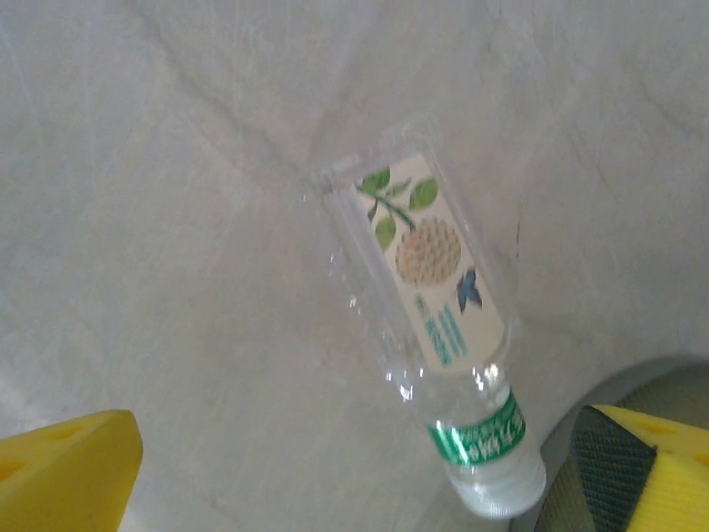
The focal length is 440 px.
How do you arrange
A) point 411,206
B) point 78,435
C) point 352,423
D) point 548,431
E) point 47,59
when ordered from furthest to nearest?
point 548,431
point 352,423
point 47,59
point 411,206
point 78,435

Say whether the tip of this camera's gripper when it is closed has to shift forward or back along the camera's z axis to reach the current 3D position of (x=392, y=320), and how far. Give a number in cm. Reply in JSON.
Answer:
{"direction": "forward", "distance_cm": 5.7}

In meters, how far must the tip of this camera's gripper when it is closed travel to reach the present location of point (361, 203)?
0.07

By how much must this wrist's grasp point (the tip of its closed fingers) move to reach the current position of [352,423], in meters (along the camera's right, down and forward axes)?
(0.000, 0.039, 0.114)

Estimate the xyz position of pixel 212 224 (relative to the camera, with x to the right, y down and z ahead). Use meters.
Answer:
(-0.059, -0.018, 0.186)

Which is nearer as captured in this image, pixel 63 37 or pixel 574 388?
pixel 63 37

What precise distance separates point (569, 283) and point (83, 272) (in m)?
0.23

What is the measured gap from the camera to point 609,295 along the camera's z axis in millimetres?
235

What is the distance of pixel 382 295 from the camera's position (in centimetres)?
14.7

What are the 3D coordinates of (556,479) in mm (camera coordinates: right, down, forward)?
(104, 107, 217)

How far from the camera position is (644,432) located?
76mm

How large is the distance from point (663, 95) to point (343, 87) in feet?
0.58

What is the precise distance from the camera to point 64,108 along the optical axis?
0.557ft

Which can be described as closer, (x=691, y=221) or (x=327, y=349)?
(x=327, y=349)

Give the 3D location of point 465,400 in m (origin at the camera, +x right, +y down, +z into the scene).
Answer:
(0.043, 0.049, 0.161)

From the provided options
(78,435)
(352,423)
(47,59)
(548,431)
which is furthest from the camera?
(548,431)

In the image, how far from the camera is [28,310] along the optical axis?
0.565 feet

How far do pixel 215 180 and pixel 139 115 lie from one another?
0.127 ft

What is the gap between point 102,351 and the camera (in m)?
0.18

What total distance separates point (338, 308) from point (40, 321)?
0.402 ft

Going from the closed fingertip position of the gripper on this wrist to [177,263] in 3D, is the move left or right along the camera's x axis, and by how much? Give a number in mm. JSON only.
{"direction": "left", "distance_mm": 74}

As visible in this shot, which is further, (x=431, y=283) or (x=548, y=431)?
(x=548, y=431)

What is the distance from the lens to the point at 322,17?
0.19 meters

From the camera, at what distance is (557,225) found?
0.734 feet

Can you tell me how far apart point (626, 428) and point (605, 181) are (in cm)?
19.0

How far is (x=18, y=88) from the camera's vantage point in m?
0.17

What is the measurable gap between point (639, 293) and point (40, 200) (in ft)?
0.96
